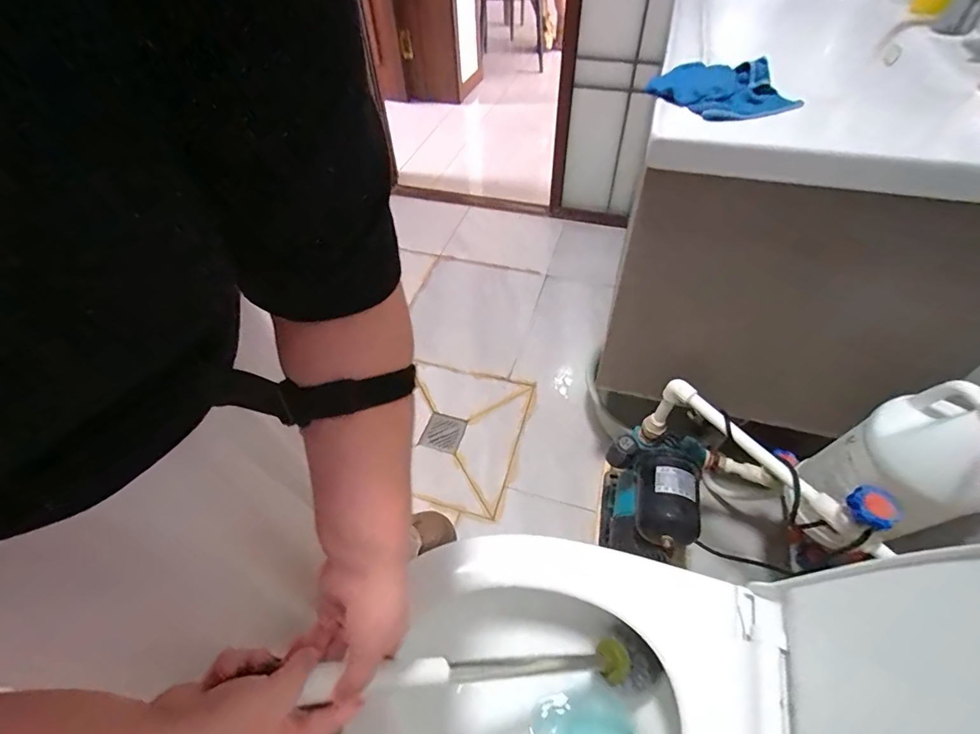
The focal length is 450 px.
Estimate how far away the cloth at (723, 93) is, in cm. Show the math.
Endpoints: (643, 90), (802, 105)
Physical span ≈ 20.1 cm
Span in pixels = √((802 - 643)² + (105 - 90)²) = 160 px
Distance = focal length · physical span / span in pixels = 450 · 20.1 / 160 = 56.5 cm
